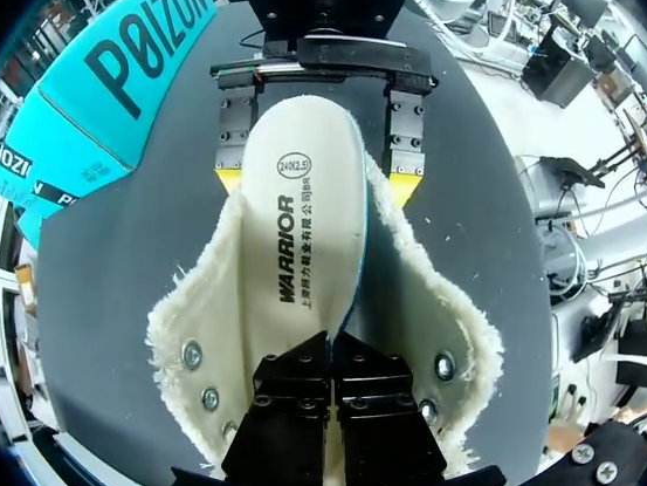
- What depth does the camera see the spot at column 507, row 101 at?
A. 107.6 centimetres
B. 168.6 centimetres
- A
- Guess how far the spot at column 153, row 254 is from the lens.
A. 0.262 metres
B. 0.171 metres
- B
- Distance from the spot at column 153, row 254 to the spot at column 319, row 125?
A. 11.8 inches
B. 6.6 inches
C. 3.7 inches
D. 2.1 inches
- B
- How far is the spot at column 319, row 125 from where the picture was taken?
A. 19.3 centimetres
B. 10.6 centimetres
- B
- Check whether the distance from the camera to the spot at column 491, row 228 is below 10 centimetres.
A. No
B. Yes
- A
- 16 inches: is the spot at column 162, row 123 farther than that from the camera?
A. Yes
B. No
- B
